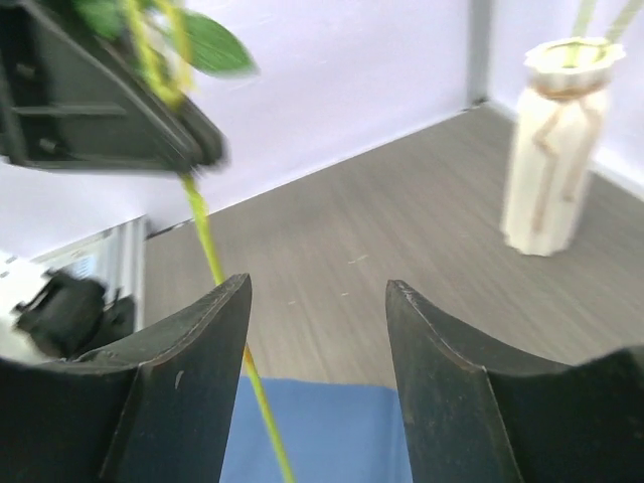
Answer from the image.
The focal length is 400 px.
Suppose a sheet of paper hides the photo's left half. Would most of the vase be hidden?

no

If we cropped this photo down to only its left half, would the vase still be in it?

no

